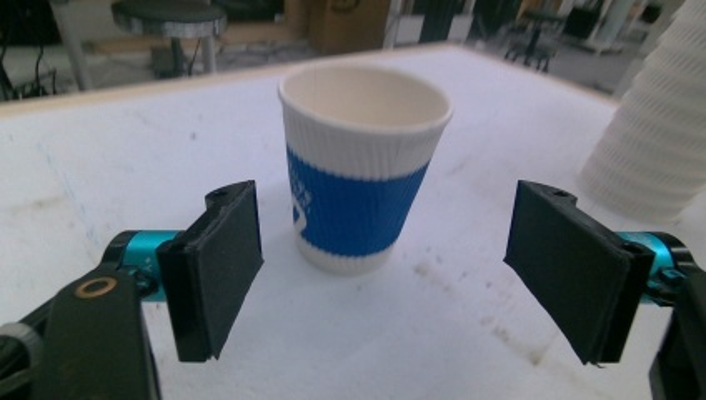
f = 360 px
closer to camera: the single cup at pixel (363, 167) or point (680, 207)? the single cup at pixel (363, 167)
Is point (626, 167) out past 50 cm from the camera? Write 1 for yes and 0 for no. 0
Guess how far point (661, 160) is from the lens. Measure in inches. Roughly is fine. 10 in
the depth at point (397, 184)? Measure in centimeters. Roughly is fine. 15 cm
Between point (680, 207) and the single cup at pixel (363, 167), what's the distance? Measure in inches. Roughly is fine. 11 in
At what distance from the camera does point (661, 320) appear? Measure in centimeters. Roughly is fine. 20 cm
